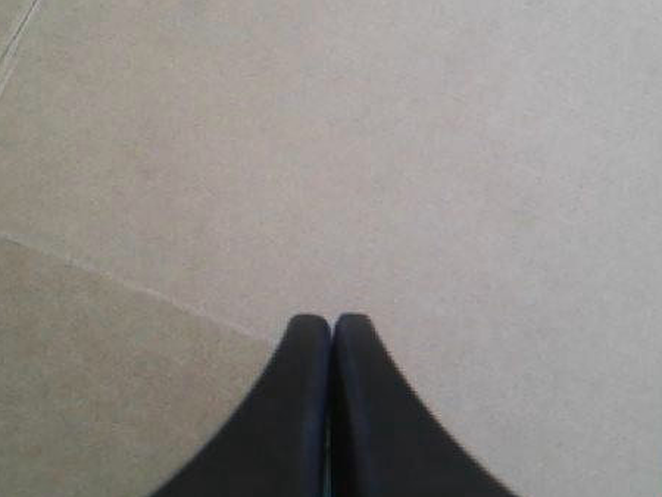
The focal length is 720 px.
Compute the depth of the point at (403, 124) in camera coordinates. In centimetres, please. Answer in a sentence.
The distance from the camera to the point at (403, 124) is 27.8 centimetres.
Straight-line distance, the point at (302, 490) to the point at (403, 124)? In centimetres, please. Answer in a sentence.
The distance separating the point at (302, 490) and the point at (403, 124) is roughly 21.8 centimetres.
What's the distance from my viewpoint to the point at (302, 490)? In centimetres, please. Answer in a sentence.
Judging by eye, the point at (302, 490) is 7.4 centimetres from the camera.
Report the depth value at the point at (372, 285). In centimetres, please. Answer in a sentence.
The distance between the lens and the point at (372, 285) is 26.8 centimetres.
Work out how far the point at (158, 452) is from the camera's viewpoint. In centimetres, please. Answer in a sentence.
The range from the camera to the point at (158, 452) is 25.8 centimetres.
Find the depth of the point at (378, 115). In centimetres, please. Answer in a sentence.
Relative to the camera, the point at (378, 115) sits at a depth of 27.8 centimetres.
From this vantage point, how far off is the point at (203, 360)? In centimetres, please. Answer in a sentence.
The point at (203, 360) is at a depth of 26.3 centimetres.
